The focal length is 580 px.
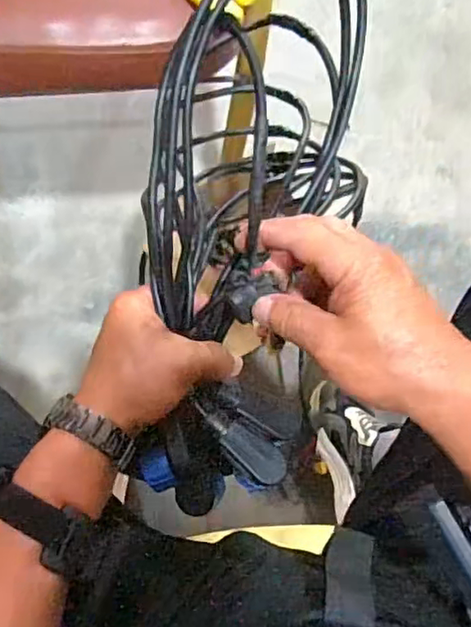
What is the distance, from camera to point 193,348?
0.37 m

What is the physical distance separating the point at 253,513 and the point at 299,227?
56.7 cm

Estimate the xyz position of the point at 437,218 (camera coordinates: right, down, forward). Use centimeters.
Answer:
(30.5, -14.1, 93.7)

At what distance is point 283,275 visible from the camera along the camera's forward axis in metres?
0.37

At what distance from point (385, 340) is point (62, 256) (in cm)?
63.3

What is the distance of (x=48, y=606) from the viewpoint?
30.0 cm

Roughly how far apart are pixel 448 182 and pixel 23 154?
662mm

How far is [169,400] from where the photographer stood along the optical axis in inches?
14.23

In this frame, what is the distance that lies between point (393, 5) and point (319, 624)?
36.06 inches

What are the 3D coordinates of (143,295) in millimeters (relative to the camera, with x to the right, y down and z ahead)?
(-63, -11, 386)

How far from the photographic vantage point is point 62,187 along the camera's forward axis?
2.883 ft

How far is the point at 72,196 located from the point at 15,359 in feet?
0.86

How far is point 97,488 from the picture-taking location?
13.24 inches

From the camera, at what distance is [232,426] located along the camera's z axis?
15.63 inches

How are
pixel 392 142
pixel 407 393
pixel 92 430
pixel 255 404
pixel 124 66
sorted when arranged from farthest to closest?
1. pixel 392 142
2. pixel 255 404
3. pixel 124 66
4. pixel 92 430
5. pixel 407 393

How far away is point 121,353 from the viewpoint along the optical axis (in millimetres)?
360

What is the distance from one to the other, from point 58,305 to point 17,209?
163 millimetres

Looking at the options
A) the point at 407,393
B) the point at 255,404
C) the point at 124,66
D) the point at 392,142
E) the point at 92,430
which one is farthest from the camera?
the point at 392,142

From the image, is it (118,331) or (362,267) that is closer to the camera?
(362,267)

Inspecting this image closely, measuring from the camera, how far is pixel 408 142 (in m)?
0.96

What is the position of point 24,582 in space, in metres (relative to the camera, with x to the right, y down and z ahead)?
(-0.115, 0.147, 0.294)

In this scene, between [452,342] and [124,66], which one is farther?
[124,66]

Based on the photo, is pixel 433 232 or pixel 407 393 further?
pixel 433 232
